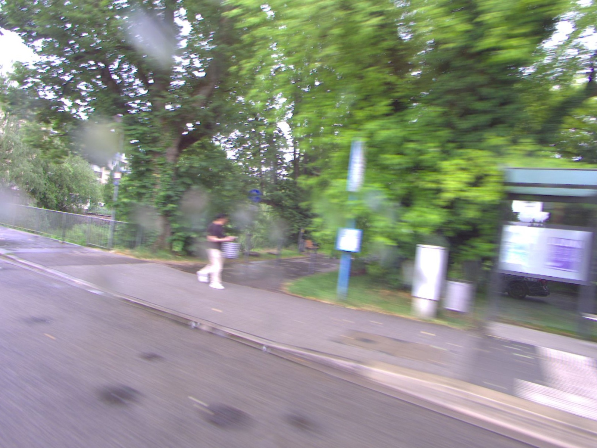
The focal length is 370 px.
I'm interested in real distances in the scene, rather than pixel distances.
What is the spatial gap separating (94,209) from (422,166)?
63835 millimetres

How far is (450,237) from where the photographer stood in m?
8.55

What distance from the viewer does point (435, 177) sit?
7.96 metres

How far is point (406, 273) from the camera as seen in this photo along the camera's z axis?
8.51 m

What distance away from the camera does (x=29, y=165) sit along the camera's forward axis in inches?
1824

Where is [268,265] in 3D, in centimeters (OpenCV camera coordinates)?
(-114, 154, 1408)

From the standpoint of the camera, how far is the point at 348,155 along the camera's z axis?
29.4 feet

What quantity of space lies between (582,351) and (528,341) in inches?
30.2

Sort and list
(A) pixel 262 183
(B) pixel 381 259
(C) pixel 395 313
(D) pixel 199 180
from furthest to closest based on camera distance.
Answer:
(A) pixel 262 183 > (D) pixel 199 180 > (B) pixel 381 259 > (C) pixel 395 313

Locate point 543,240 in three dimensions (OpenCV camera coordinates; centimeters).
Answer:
(478, 31, 731)

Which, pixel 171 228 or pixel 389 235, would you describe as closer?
pixel 389 235

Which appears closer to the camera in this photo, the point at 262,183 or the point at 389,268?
the point at 389,268

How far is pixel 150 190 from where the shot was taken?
12373 millimetres

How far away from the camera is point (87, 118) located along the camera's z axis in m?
15.7

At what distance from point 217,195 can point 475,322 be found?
981 cm

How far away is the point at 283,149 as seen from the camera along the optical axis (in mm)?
10072

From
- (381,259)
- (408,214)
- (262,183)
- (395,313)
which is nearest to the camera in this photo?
(395,313)

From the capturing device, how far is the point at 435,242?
8274 millimetres

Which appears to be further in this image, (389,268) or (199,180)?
(199,180)

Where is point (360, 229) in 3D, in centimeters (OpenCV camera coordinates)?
(162, 14, 962)

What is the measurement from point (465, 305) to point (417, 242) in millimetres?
1981

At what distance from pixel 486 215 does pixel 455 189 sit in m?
1.26

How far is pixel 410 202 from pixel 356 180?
1642mm
